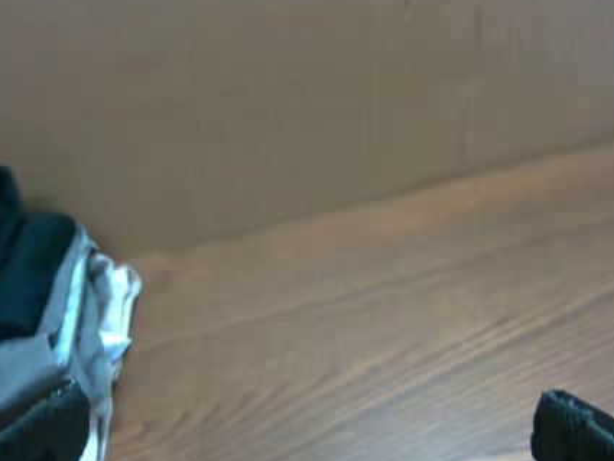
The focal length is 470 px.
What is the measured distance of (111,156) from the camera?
0.52 metres

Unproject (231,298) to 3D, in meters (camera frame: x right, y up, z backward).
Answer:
(-0.085, -0.078, -0.535)

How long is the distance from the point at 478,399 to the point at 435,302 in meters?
0.12

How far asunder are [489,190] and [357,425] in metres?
0.40

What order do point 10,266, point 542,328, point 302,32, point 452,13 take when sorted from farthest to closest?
1. point 452,13
2. point 302,32
3. point 542,328
4. point 10,266

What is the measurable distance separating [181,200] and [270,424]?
0.969 ft

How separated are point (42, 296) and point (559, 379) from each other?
459 millimetres

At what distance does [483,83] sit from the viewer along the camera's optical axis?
604 mm

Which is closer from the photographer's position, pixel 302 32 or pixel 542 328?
pixel 542 328

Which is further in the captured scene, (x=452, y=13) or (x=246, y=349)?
(x=452, y=13)

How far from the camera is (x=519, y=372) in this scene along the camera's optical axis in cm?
42.0

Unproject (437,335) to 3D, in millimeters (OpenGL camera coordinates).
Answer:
(130, -105, -463)

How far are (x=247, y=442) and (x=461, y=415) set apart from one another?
18.4 cm

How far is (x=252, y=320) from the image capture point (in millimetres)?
506

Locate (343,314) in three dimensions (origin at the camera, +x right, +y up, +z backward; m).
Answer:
(0.039, -0.090, -0.499)

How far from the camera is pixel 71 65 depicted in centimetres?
45.3

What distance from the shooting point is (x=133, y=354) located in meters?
0.48

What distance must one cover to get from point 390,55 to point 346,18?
0.240 ft

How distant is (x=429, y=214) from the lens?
0.62m

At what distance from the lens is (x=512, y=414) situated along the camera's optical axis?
389 mm

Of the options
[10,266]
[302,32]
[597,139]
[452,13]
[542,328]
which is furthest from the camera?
[597,139]

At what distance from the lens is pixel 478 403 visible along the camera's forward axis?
15.76 inches
